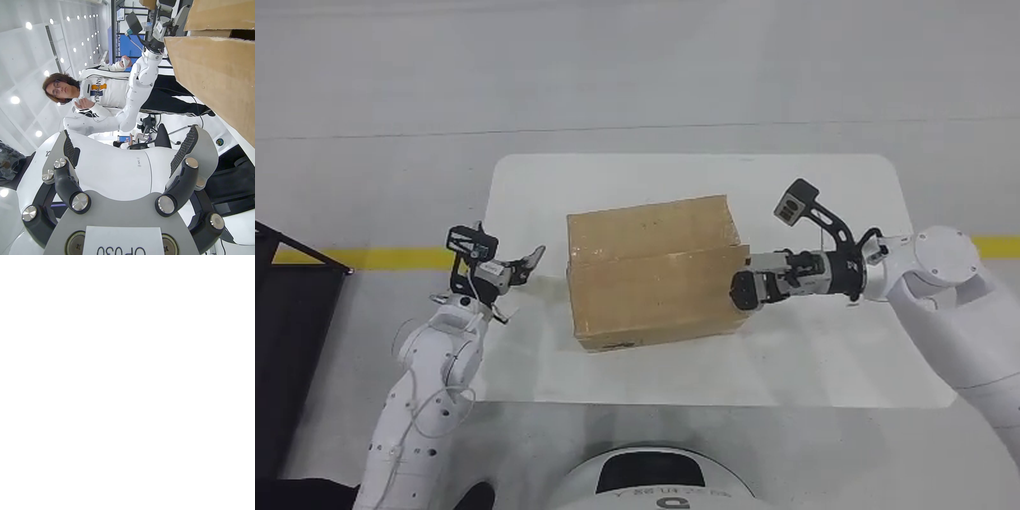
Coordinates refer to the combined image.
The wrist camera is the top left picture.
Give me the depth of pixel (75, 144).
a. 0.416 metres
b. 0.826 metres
a. 0.416 metres
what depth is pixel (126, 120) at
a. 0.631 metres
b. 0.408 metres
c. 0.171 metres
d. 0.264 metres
a. 0.631 metres
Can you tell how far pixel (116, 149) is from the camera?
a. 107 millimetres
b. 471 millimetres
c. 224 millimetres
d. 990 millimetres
b. 471 millimetres
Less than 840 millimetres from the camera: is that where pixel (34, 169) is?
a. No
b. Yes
b. Yes
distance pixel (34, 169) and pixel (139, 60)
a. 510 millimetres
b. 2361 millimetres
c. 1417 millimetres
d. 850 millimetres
a. 510 millimetres
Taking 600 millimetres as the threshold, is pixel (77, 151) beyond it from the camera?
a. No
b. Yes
a. No
